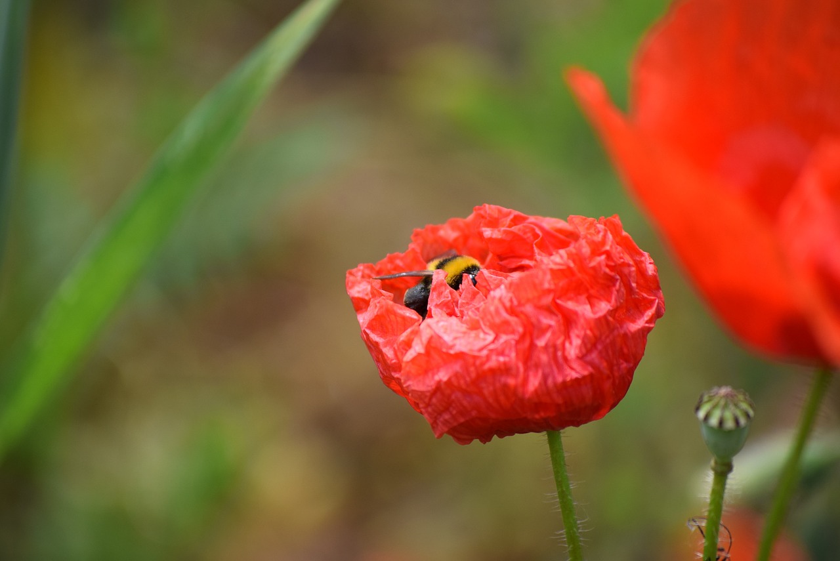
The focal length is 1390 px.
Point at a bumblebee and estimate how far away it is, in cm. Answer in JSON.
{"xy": [425, 285], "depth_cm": 23.9}
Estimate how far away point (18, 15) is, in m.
0.297
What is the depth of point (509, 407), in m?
0.199
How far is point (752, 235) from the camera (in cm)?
21.7
